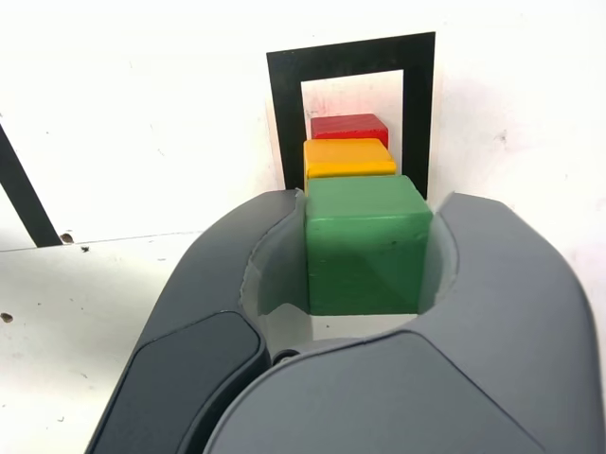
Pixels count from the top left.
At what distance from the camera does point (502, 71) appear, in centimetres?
Depth: 21.9 cm.
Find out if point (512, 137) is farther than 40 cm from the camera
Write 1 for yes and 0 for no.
0
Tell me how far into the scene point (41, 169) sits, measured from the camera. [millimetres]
Estimated at 242 mm.
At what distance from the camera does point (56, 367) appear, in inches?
That's 13.1 in.
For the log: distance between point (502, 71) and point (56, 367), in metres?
~0.424 m
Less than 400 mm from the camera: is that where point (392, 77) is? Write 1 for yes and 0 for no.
1
